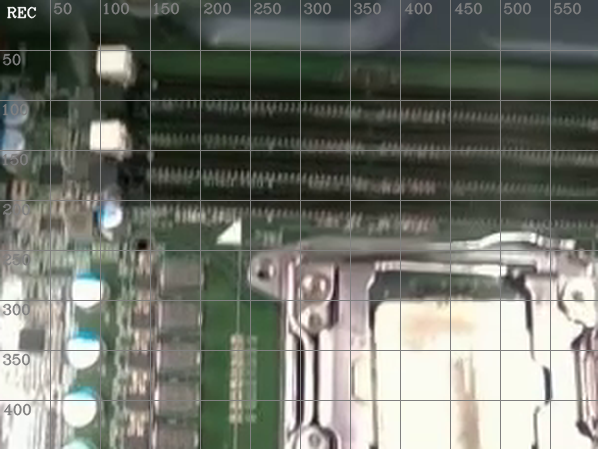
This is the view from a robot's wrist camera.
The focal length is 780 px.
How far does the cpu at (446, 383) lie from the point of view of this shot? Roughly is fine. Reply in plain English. That's 20 centimetres.
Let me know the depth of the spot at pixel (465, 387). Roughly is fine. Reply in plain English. It's about 20 centimetres away.
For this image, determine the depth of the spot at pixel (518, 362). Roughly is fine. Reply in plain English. The spot at pixel (518, 362) sits about 20 centimetres away.
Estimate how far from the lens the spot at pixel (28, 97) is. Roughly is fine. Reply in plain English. It's roughly 21 centimetres from the lens.
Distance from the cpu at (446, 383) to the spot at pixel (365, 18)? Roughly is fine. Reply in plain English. About 10 centimetres apart.
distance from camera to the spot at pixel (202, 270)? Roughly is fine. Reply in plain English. Depth: 20 centimetres.
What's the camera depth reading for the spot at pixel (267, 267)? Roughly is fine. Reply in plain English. 21 centimetres, roughly.
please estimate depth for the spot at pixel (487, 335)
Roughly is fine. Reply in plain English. Close to 20 centimetres.
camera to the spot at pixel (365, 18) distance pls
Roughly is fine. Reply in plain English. About 21 centimetres.
